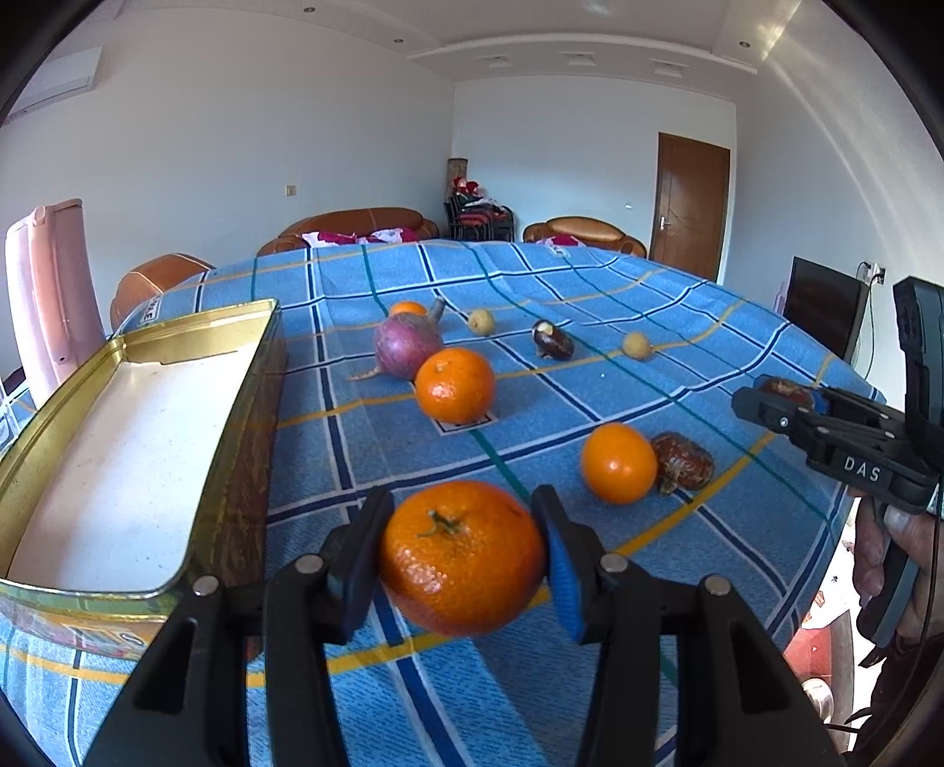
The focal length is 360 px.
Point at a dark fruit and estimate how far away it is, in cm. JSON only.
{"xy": [553, 347], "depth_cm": 28.1}
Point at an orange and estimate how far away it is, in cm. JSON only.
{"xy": [618, 464], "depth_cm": 14.4}
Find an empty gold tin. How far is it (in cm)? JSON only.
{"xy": [195, 331], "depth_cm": 26.5}
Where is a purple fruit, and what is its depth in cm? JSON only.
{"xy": [407, 353], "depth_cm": 23.5}
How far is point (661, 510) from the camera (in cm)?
15.2
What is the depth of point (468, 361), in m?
0.20
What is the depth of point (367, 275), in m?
0.43
